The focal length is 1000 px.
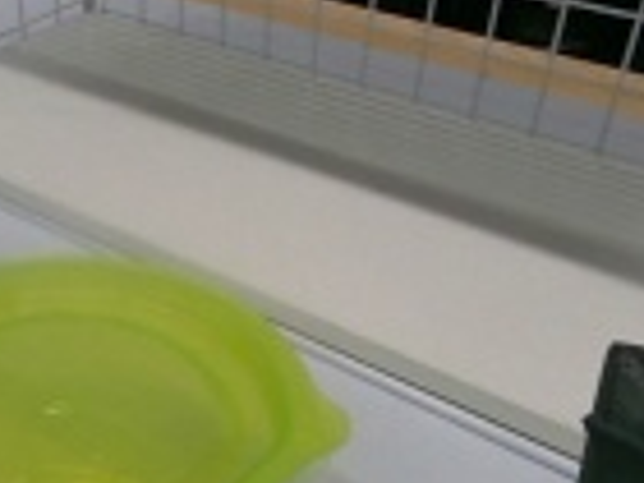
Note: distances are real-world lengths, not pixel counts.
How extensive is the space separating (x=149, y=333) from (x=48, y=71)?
0.860 feet

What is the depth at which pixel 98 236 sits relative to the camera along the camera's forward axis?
35.8cm

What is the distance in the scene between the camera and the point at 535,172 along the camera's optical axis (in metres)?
0.406

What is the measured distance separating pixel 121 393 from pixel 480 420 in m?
0.122

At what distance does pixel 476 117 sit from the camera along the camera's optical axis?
17.69 inches

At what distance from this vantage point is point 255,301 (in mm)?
329

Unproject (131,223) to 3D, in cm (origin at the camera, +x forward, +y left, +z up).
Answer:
(35.6, 6.8, 0.7)

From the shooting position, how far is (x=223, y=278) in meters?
0.334

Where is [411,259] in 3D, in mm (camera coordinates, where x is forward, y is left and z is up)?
(349, -28, -7)

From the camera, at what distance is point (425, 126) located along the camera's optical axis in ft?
1.419

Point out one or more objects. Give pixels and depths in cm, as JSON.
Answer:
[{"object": "glossy lime-green lid", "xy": [71, 425], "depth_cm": 20.5}]

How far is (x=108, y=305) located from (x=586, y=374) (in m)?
0.143

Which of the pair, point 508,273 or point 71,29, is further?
point 71,29

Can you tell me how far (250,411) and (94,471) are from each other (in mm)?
36

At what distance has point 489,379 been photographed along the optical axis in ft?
0.985

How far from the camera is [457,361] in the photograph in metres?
0.306

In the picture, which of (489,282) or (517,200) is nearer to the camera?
(489,282)

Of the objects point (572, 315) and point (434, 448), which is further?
point (572, 315)
